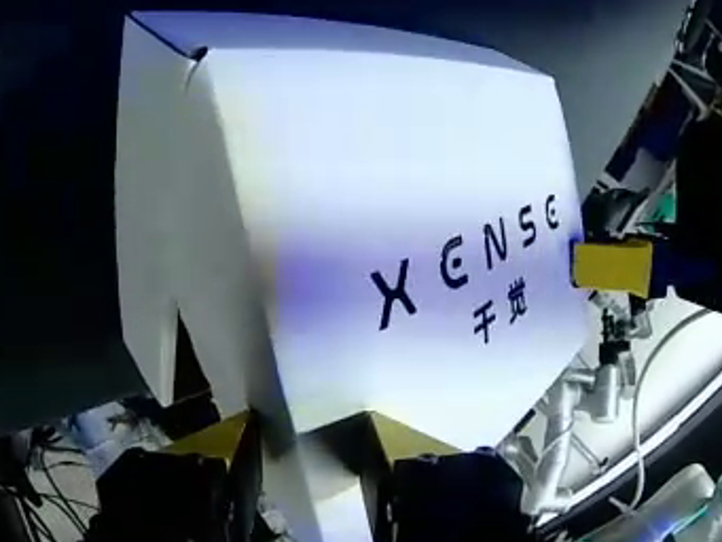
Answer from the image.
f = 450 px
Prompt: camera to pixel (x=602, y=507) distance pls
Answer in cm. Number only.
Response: 430.0

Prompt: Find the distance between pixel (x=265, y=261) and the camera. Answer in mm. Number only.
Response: 85

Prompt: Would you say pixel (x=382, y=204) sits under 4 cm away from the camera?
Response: nope

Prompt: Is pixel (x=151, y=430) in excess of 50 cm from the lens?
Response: yep

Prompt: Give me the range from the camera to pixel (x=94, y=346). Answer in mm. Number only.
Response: 172

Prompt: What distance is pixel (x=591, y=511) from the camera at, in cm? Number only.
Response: 436.6

